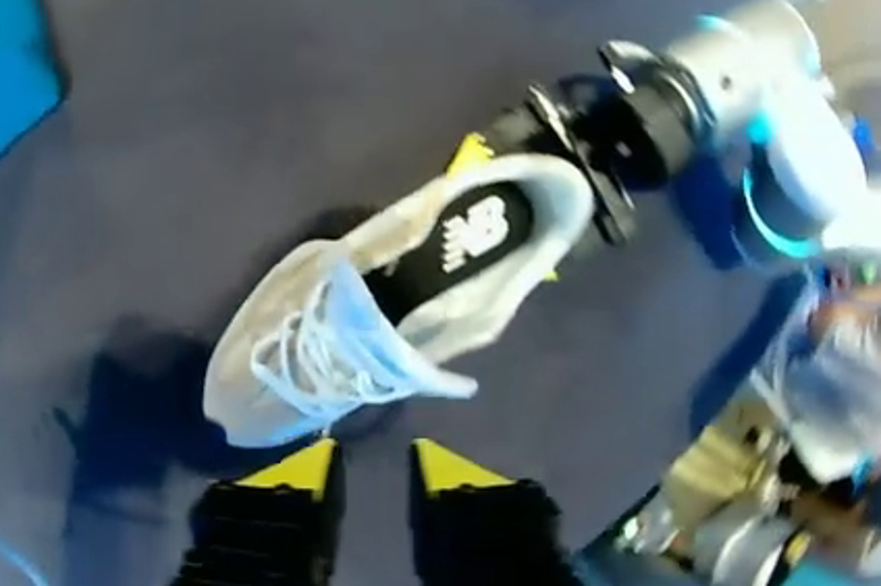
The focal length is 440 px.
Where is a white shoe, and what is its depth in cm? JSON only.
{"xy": [354, 325], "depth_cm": 22.9}
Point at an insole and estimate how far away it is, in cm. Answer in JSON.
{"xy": [485, 223], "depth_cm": 30.3}
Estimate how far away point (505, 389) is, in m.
0.350
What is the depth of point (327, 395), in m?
0.239
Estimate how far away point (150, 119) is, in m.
0.305
